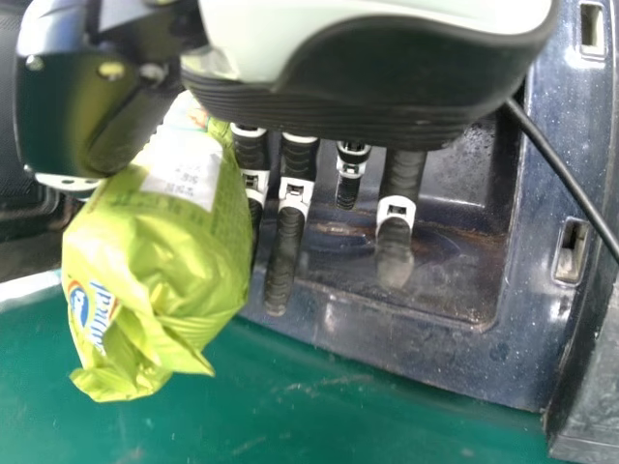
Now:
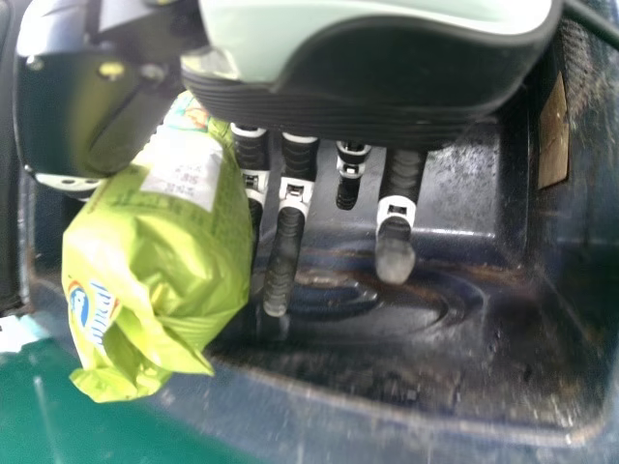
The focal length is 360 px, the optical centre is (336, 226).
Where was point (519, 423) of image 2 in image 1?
[443, 314]
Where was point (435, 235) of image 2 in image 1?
[435, 201]
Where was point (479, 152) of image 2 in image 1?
[478, 134]
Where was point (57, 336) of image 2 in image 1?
hidden
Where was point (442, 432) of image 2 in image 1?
[399, 314]
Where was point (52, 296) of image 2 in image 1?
hidden
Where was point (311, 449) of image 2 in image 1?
[323, 326]
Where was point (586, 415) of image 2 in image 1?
[483, 314]
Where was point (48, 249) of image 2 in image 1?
hidden
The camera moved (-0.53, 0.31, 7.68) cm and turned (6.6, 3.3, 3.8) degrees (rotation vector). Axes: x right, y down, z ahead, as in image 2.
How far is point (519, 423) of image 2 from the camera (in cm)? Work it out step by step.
Same point in image 1: (443, 314)
Lens distortion: too large to triangulate
Depth ≈ 8.1 cm
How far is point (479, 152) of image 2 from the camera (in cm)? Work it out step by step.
Same point in image 1: (478, 134)
Lens distortion: too large to triangulate
Depth ≈ 33.9 cm
